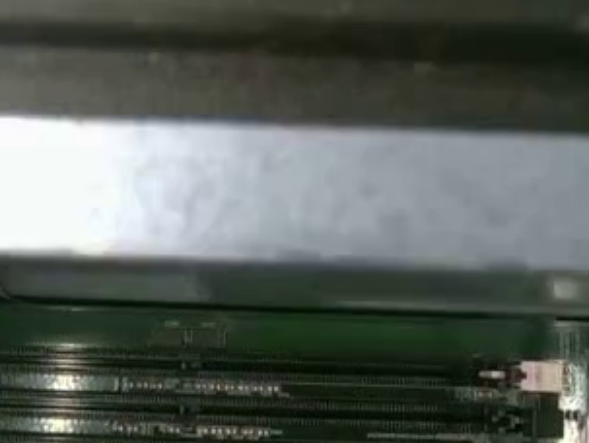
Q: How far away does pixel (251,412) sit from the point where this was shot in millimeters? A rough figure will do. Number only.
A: 177
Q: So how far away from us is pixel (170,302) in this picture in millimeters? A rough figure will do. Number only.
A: 182
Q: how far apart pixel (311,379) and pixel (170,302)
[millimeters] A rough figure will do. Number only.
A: 38
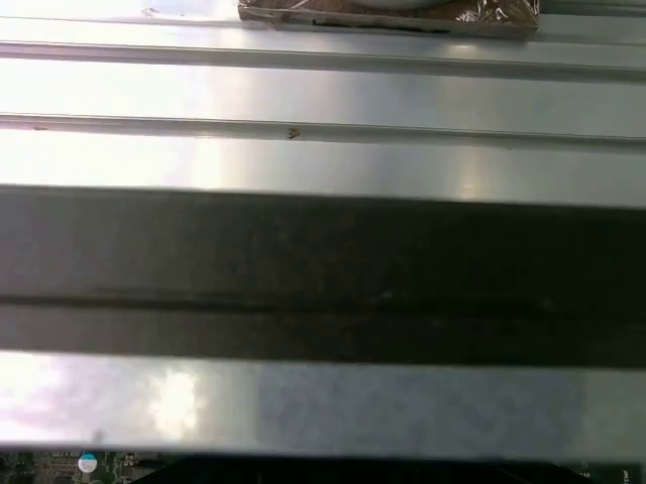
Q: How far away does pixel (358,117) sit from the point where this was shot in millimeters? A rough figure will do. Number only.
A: 210
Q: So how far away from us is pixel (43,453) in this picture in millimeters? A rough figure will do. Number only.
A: 168
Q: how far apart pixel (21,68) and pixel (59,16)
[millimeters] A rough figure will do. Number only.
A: 35
